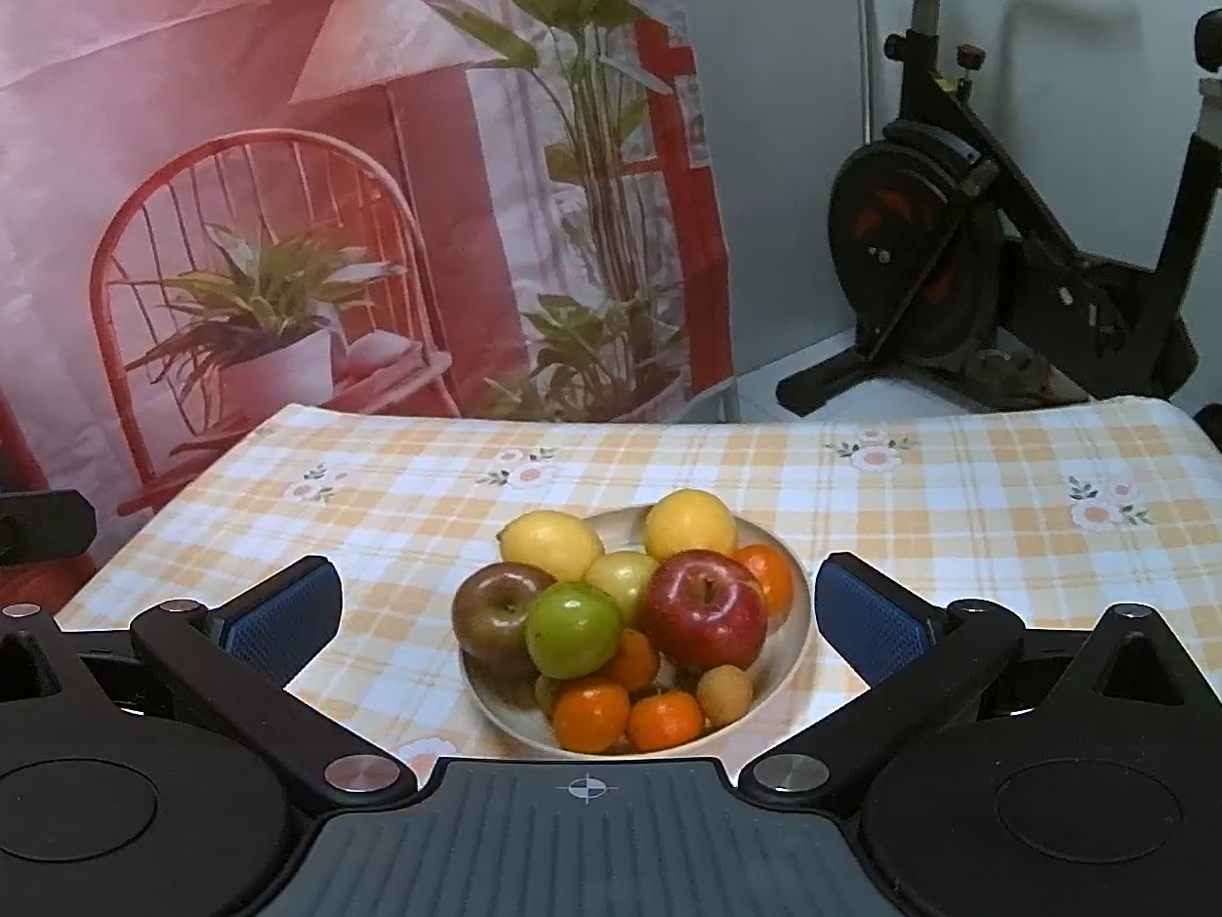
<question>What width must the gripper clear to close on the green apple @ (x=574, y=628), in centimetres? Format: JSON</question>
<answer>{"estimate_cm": 4.7}</answer>
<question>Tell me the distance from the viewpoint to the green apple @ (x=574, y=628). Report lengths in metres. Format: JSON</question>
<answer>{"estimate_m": 0.317}</answer>
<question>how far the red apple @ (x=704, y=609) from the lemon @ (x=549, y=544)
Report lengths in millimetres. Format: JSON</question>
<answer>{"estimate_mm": 106}</answer>
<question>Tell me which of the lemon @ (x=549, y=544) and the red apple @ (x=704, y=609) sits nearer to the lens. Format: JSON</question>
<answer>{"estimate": "red apple"}</answer>
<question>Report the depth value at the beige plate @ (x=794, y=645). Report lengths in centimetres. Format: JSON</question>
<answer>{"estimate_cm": 34.5}</answer>
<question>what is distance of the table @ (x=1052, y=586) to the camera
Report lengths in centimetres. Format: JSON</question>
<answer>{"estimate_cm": 34.4}</answer>
